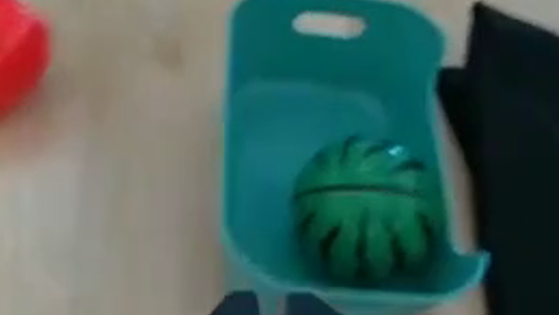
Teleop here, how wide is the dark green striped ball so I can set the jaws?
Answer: 6.1 cm
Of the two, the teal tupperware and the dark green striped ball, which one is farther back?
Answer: the teal tupperware
